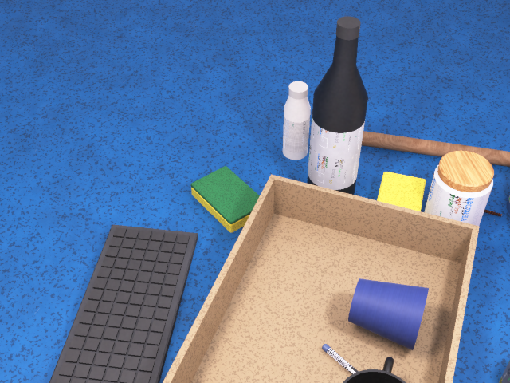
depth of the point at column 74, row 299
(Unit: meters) About 0.901 metres.
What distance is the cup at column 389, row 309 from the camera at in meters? About 0.802 metres.
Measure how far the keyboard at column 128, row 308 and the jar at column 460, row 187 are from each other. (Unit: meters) About 0.473 metres.
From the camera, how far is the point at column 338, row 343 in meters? About 0.847 metres.
